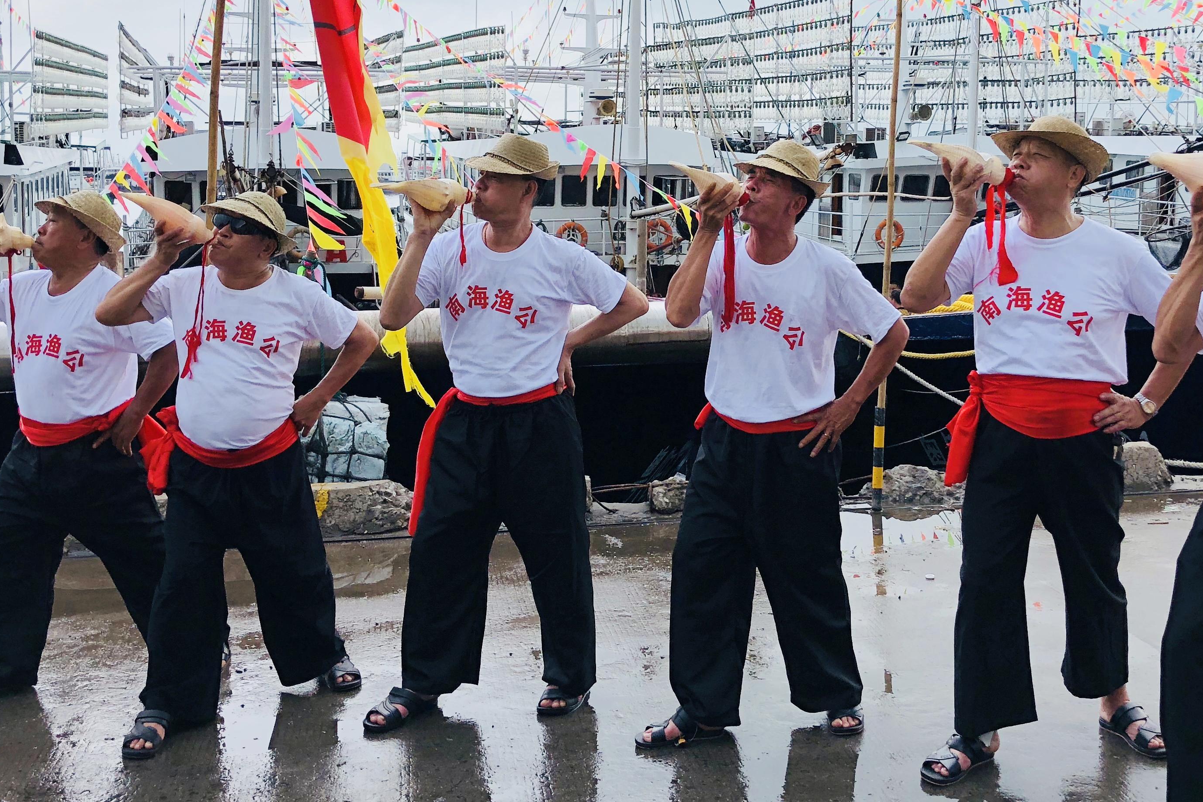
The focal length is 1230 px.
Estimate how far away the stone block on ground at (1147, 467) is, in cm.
650.0
